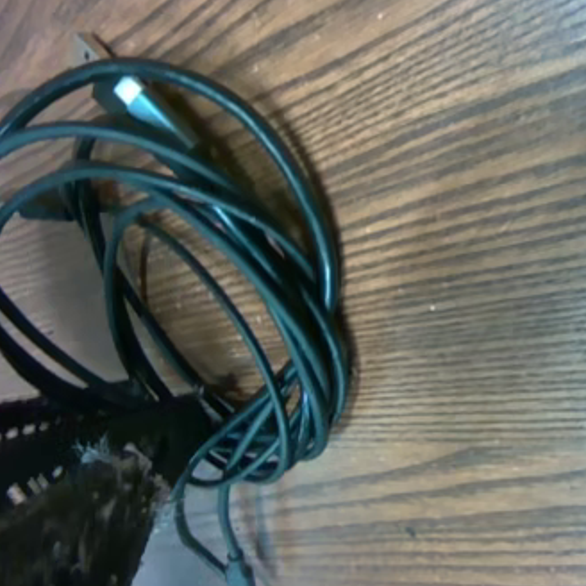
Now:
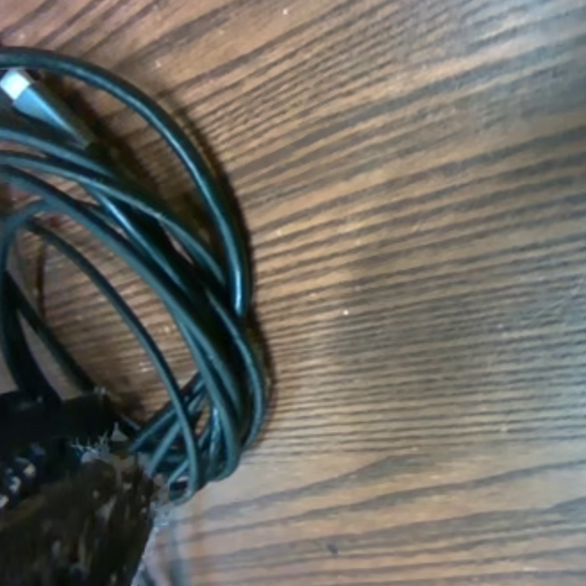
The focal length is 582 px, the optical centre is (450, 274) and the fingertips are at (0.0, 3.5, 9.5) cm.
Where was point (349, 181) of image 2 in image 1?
[439, 181]
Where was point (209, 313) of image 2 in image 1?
[301, 305]
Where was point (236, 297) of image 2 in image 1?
[326, 290]
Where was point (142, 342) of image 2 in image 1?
[239, 329]
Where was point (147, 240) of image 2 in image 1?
[244, 234]
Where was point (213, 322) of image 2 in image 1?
[305, 313]
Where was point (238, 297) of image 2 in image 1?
[327, 291]
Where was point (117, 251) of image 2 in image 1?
[216, 244]
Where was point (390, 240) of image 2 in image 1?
[478, 239]
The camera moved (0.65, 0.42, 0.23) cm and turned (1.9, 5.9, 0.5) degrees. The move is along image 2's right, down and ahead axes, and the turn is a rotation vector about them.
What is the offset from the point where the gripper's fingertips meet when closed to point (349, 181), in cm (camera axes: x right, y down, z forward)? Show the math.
Match in image 1: (439, 181)
Lens distortion: small
With the camera's turn undone = (439, 181) rotated by (-1.9, -5.9, -0.5) degrees = (378, 200)
Shift in x = 378 − 349 = 29 px
Pixels from centre = 378 − 450 = -72 px
Depth = (focal length × move right − pixels from centre × move ahead) ÷ shift = (582 × 0.65 − (-72) × 0.23) ÷ 29 = (378.3 − (-16.56)) ÷ 29 = 394.86 ÷ 29 = 13.6 cm
Right of the camera = (x − centre x) × depth ÷ focal length = (349 − 450) × 13.6 ÷ 582 = -2.4 cm
Down from the camera = (y − centre y) × depth ÷ focal length = (181 − 274) × 13.6 ÷ 582 = -2.2 cm
Offset = (right, down, depth) − fingertips = (-2.4, -2.2, 13.6) − (0.0, 3.5, 9.5) = (-2.4, -5.7, 4.1) cm
Would the fingertips close on that exact spot? no
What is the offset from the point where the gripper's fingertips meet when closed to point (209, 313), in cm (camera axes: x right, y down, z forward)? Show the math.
Match in image 1: (301, 305)
Lens distortion: small
With the camera's turn undone = (301, 305) rotated by (-1.9, -5.9, -0.5) degrees = (235, 327)
Shift in x = 235 − 209 = 26 px
Pixels from centre = 235 − 450 = -215 px
Depth = (focal length × move right − pixels from centre × move ahead) ÷ shift = (582 × 0.65 − (-215) × 0.23) ÷ 26 = (378.3 − (-49.45)) ÷ 26 = 427.75 ÷ 26 = 16.5 cm
Right of the camera = (x − centre x) × depth ÷ focal length = (209 − 450) × 16.5 ÷ 582 = -6.8 cm
Down from the camera = (y − centre y) × depth ÷ focal length = (313 − 274) × 16.5 ÷ 582 = 1.1 cm
Offset = (right, down, depth) − fingertips = (-6.8, 1.1, 16.5) − (0.0, 3.5, 9.5) = (-6.8, -2.4, 7.0) cm
Would the fingertips close on that exact spot? no
